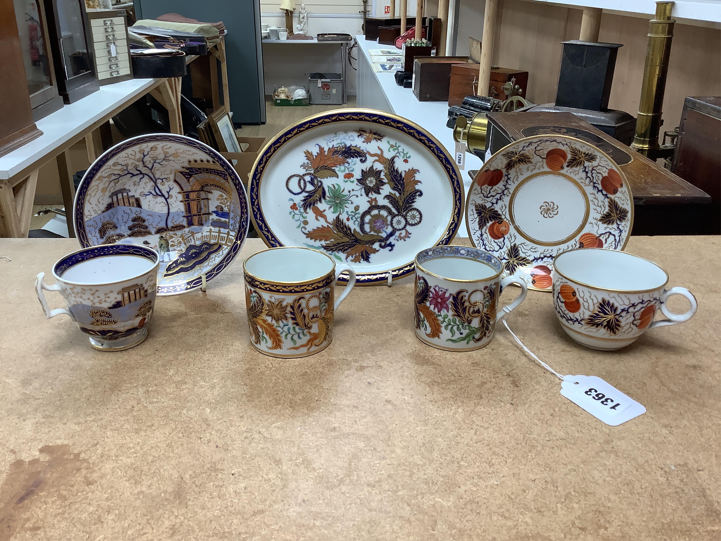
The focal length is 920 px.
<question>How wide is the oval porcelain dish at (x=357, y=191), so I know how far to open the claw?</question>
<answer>about 176 mm</answer>
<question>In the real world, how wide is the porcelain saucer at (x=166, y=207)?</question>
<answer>about 143 mm</answer>
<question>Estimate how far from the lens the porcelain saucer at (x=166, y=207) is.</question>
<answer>about 771 mm</answer>
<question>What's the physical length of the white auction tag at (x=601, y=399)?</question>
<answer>about 57 mm</answer>
